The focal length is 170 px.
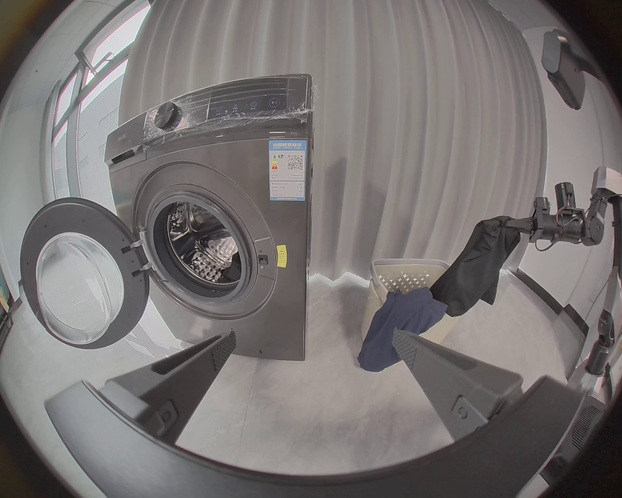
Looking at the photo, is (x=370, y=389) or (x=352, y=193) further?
(x=352, y=193)

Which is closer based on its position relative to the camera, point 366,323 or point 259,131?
point 259,131

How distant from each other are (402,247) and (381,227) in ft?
0.69

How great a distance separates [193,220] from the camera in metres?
0.66

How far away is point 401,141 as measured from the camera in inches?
27.60

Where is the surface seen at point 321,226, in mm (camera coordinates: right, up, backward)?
(62, 126, -979)

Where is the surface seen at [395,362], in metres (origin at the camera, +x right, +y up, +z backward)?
(0.262, -0.352, -0.423)

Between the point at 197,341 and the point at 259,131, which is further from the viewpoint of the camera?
the point at 197,341

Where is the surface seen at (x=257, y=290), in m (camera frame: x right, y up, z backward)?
(-0.142, -0.113, -0.424)

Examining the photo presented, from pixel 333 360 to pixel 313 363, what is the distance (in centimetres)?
8.3

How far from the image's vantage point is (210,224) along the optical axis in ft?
2.15

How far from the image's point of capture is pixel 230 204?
0.33 meters

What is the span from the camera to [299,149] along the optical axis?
0.889 feet

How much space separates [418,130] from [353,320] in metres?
1.05

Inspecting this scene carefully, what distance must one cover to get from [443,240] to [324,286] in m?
0.87

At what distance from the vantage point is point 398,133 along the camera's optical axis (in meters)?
0.67

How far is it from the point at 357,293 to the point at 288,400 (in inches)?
26.97

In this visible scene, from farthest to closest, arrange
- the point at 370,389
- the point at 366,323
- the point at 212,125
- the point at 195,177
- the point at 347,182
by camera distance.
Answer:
the point at 347,182 > the point at 366,323 > the point at 370,389 > the point at 195,177 > the point at 212,125

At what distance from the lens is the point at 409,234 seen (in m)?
0.90

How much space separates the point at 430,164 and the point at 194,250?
1289 mm

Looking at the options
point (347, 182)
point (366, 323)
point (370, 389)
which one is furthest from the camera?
point (347, 182)

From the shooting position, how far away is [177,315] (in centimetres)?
49.8

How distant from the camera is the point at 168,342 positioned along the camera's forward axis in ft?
1.87
